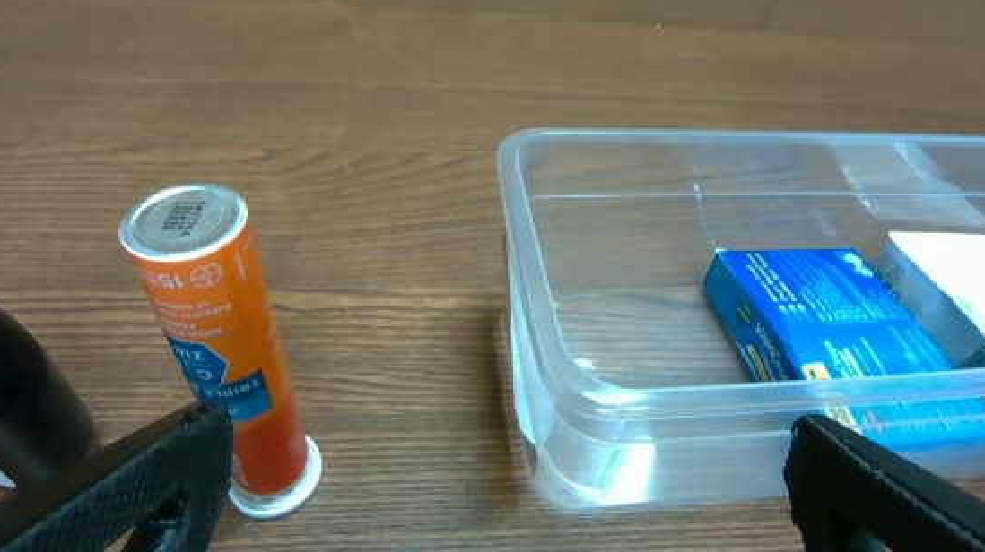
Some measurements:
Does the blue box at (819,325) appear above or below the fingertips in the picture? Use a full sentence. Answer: In the picture, the blue box at (819,325) is above the fingertips.
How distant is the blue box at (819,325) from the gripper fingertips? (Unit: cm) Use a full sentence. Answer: The blue box at (819,325) is located 22.3 cm from the end effector's fingertips.
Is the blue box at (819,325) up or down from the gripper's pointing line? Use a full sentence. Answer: To aim directly at the blue box at (819,325), the end effector must shift, in its own frame, down.
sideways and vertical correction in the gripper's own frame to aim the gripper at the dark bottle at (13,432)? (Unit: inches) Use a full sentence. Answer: The sideways and vertical offset from the gripper's axis to the dark bottle at (13,432) is 6.0 in left and 2.5 in down.
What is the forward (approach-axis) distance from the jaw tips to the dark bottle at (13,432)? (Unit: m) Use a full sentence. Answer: Measured along the approach axis, the fingertips are short of the dark bottle at (13,432) by 0.062 m.
